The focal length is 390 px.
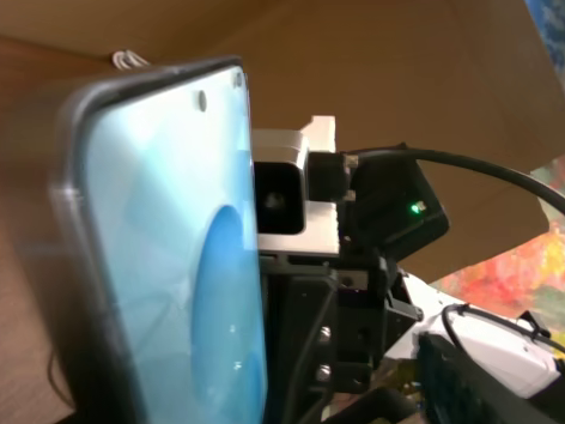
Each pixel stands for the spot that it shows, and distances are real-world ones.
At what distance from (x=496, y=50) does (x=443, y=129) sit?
0.670 feet

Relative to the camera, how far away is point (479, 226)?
928 mm

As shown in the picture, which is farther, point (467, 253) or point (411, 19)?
point (467, 253)

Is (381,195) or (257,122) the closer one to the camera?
(381,195)

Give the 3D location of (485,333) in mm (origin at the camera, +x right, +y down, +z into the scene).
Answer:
(179, 107, 324)

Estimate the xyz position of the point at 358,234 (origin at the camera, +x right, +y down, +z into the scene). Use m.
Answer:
(0.047, 0.014, 0.237)

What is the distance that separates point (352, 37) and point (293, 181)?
2.709ft

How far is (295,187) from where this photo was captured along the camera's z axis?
15.7 centimetres

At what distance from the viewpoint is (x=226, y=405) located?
9.9 centimetres

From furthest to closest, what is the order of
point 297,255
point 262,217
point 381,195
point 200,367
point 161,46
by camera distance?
point 161,46
point 381,195
point 297,255
point 262,217
point 200,367

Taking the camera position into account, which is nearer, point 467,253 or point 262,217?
point 262,217

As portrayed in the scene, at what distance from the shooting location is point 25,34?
576 mm

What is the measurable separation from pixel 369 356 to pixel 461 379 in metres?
0.132

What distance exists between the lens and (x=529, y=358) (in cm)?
32.8

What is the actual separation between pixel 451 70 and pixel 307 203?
83.6 cm

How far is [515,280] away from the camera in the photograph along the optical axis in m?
2.396

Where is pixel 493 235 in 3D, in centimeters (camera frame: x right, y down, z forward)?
(53.2, 5.9, 92.7)

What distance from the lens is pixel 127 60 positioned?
0.782 metres

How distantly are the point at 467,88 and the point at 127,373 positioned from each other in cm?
96.7

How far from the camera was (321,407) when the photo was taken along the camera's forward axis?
16.7 centimetres

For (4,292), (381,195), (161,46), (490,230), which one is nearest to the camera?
(381,195)

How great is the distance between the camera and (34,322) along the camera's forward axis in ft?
1.355

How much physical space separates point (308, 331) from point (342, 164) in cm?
6.9
